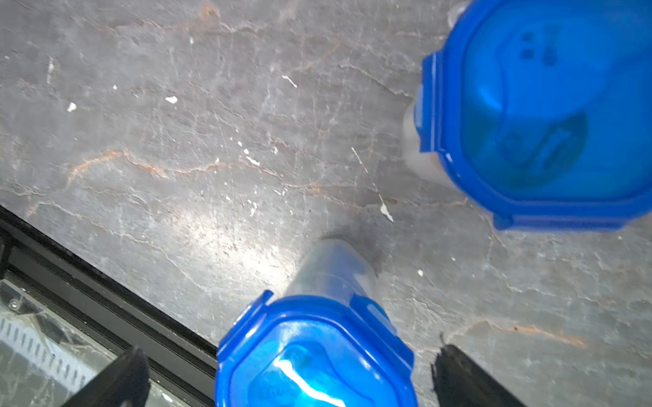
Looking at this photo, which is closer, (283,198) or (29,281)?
(283,198)

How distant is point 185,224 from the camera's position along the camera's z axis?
0.280 metres

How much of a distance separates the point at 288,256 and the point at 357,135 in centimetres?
11.8

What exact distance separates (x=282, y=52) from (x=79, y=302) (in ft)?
1.072

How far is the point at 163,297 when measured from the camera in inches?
11.43

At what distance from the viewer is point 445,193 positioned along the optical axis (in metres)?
0.255

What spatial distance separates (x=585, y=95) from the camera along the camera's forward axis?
105 mm

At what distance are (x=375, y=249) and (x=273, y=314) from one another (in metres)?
0.157

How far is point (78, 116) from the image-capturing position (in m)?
0.278

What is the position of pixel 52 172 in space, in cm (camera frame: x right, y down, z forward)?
(-29.6, -3.2, 28.8)

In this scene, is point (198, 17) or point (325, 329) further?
point (198, 17)

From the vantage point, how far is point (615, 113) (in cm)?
10.5

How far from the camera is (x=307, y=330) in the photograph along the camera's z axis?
12.0cm

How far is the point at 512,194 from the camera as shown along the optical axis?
11.1 centimetres

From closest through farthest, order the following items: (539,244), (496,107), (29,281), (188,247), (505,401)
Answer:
(505,401) → (496,107) → (539,244) → (188,247) → (29,281)

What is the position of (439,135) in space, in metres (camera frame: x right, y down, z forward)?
(0.040, -0.023, 0.112)

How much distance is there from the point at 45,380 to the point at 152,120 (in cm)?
31.0

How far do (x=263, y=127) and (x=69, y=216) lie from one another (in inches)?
9.27

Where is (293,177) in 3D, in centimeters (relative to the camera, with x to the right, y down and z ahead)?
(-3.1, -2.2, 26.5)

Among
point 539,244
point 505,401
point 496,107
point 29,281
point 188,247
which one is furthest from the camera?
point 29,281

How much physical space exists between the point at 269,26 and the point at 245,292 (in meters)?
0.229

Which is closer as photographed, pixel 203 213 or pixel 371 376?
pixel 371 376

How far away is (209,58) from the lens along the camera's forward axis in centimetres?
26.0
